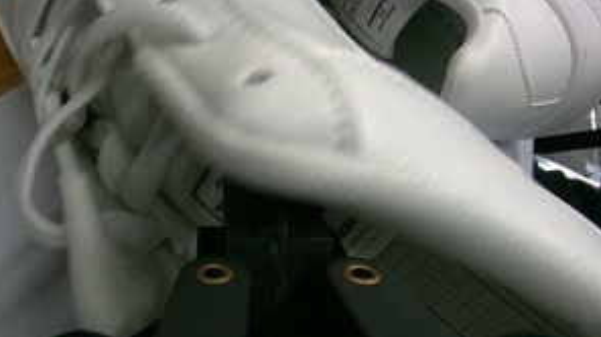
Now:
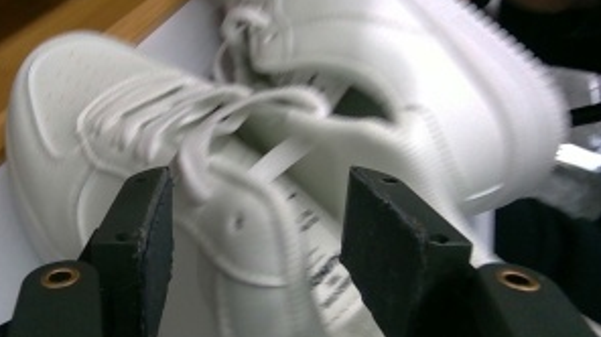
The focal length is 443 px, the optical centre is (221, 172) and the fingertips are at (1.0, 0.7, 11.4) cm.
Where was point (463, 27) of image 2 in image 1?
out of view
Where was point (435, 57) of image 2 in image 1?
out of view
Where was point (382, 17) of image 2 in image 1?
out of view
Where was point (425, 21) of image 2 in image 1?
out of view
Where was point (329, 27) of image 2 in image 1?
out of view
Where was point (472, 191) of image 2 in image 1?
[535, 99]
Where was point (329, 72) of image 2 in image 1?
out of view
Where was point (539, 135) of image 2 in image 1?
out of view
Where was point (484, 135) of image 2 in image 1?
[554, 46]
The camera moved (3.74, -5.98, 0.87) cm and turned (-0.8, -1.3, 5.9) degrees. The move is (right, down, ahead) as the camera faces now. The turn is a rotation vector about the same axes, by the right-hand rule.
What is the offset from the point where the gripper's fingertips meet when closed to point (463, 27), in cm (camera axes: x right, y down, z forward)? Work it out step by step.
In image 1: out of view, so can't triangulate
Depth: about 21.0 cm
Right of the camera: about 11.6 cm
Down from the camera: about -7.0 cm
Offset = (right, down, depth) - fingertips = (11.6, -7.0, 21.0) - (1.0, 0.7, 11.4) = (10.6, -7.7, 9.6) cm
Between the fingers? no
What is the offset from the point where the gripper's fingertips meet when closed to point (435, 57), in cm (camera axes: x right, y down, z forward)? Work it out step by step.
In image 1: out of view, so can't triangulate
Depth: about 19.4 cm
Right of the camera = (x - centre x) * depth / focal length = (435 - 221) * 19.4 / 443 = 9.4 cm
Down from the camera = (y - centre y) * depth / focal length = (57 - 172) * 19.4 / 443 = -5.0 cm
Offset = (right, down, depth) - fingertips = (9.4, -5.0, 19.4) - (1.0, 0.7, 11.4) = (8.4, -5.7, 8.0) cm
Between the fingers? no
